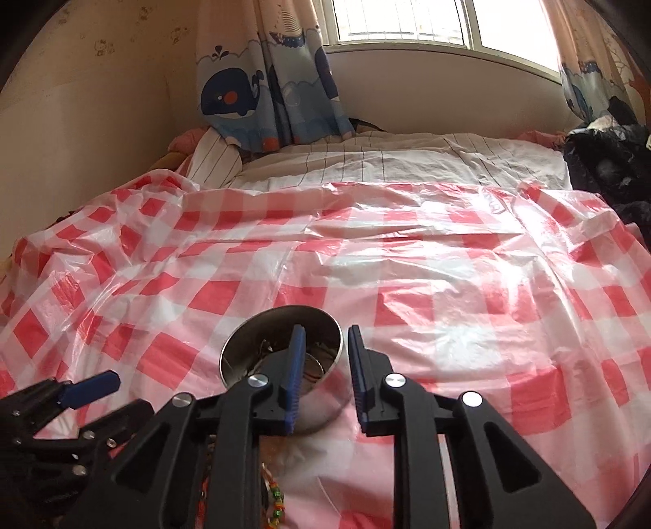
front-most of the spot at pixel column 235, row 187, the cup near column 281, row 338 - the cup near column 281, row 338
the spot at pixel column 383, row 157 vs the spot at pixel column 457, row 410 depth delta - 551 mm
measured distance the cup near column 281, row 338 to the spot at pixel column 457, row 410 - 173 mm
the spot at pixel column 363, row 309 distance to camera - 245 mm
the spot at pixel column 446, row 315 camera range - 214 mm
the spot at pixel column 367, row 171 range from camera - 584 mm
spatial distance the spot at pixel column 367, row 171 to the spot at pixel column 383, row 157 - 82 mm
